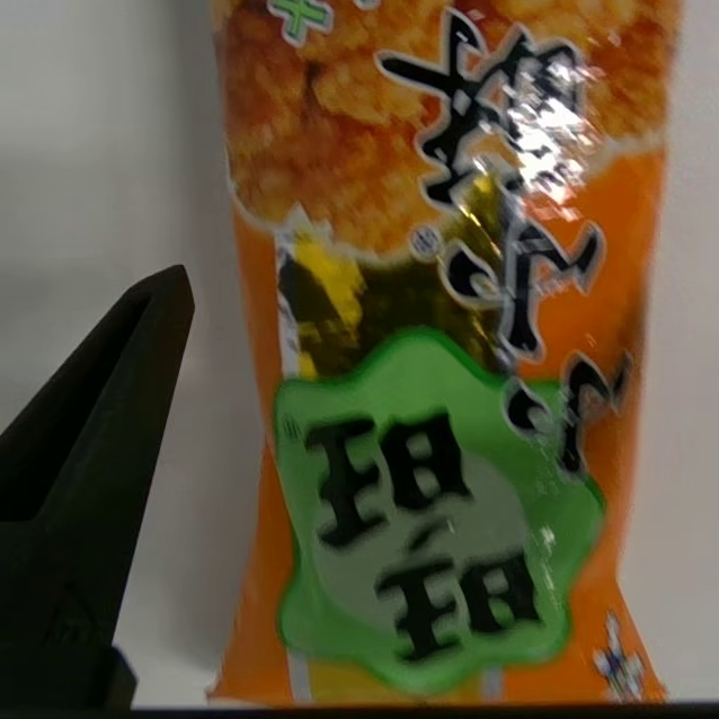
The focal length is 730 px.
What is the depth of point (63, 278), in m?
0.175
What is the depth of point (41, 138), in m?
0.167
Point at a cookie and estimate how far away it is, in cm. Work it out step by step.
Location: (454, 303)
Endpoints: (246, 306), (646, 306)
Apparent span = 646 - 246 = 400 px
Actual span ~ 7.5 cm
Depth = focal length * actual span / apparent span = 730 * 7.5 / 400 = 13.7 cm
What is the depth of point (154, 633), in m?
0.196
